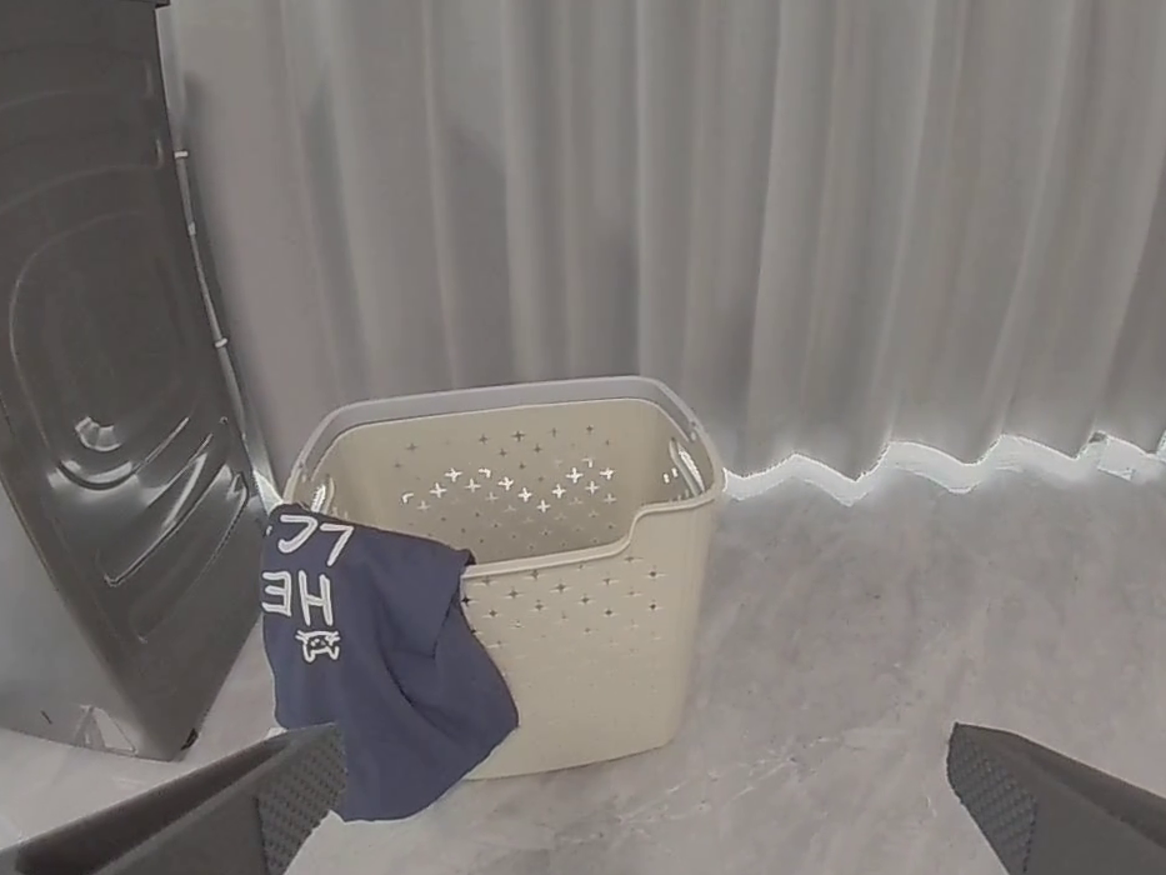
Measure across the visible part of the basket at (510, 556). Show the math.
Real size: about 41.6 cm
Opposite edges: (493, 389), (533, 772)
Size in pixels = sqrt((533 - 493)^2 + (772 - 389)^2) = 385 px
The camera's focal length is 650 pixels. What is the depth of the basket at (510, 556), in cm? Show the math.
Depth = focal length * real size / size in pixels = 650 * 41.6 / 385 = 70.2 cm
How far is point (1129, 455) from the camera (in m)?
1.205
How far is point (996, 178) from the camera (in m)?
0.920
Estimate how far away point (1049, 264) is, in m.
0.993
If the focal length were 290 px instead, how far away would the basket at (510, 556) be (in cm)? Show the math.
Depth = focal length * real size / size in pixels = 290 * 41.6 / 385 = 31.3 cm
